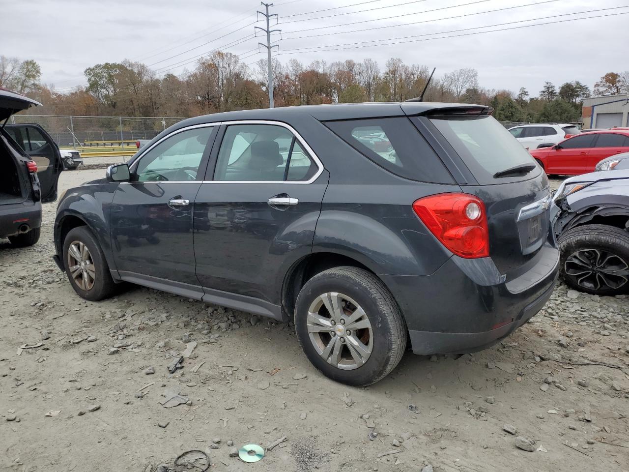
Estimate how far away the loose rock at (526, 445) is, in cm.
251.2
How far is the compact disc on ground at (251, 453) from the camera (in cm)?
252.3
